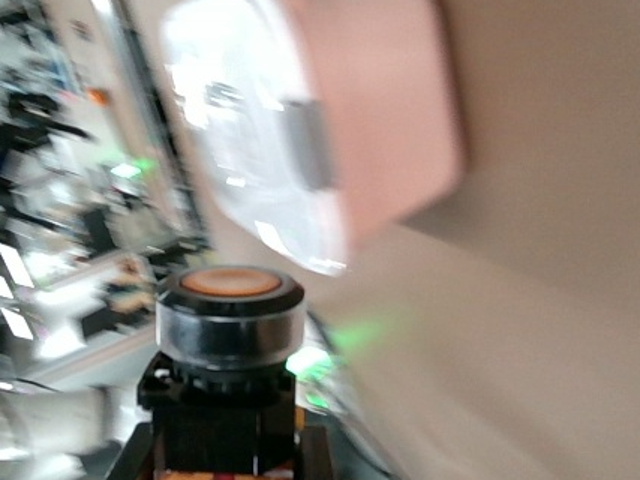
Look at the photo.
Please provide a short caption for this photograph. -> A tilted, blurry view of a workspace shows a round metallic-banded component near a pink and clear object.
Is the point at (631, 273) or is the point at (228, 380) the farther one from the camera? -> point at (631, 273)
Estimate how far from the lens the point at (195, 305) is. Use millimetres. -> 131
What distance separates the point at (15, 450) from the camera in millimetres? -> 879
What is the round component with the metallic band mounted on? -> A black base
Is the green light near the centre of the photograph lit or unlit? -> Lit
